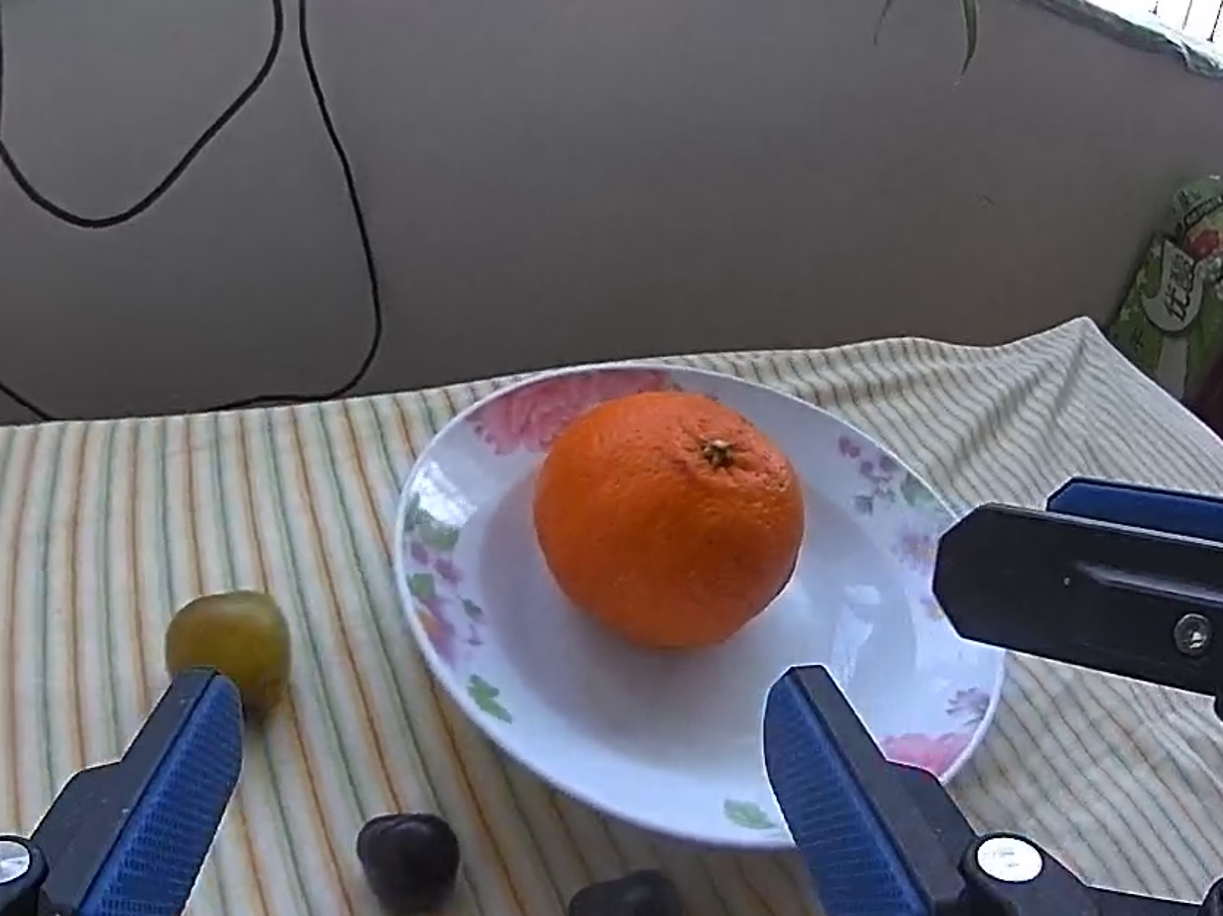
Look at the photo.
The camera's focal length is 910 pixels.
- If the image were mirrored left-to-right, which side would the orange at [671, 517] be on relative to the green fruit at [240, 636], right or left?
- Left
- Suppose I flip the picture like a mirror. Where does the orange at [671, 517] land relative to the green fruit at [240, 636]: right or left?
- Left
